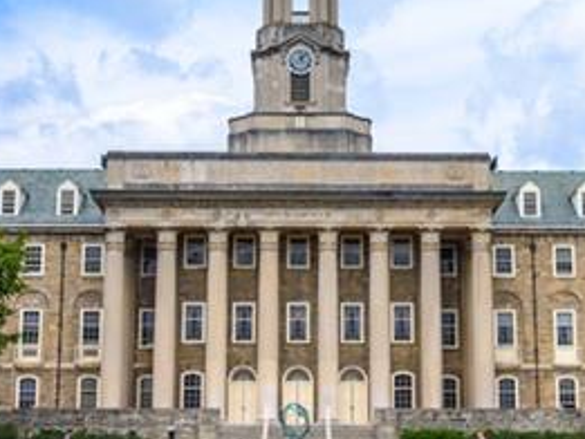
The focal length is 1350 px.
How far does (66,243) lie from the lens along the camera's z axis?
218 ft

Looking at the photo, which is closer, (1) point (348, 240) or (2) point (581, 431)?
(2) point (581, 431)

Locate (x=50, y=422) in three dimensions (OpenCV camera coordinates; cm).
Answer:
(-921, 771, 5219)

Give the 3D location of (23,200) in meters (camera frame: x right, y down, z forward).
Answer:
(-13.46, -0.96, 68.07)

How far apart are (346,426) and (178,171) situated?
1366 cm

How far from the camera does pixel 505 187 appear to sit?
6921 centimetres

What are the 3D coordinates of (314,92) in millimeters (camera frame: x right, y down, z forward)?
(1089, -6152, 65579)

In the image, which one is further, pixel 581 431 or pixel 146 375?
pixel 146 375

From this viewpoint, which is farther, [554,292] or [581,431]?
[554,292]

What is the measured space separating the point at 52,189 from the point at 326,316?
719 inches

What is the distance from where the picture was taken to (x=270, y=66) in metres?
66.0

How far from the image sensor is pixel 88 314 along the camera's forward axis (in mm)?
65721

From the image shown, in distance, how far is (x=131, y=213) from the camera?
59.6m

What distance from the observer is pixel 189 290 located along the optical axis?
208 feet

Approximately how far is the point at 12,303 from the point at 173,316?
419 inches

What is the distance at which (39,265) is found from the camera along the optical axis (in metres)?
66.3

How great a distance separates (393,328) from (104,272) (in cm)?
1367

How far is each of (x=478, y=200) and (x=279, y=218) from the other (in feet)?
28.8

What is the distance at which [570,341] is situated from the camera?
65169 mm

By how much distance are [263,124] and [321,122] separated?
111 inches

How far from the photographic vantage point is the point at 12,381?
65.6 m
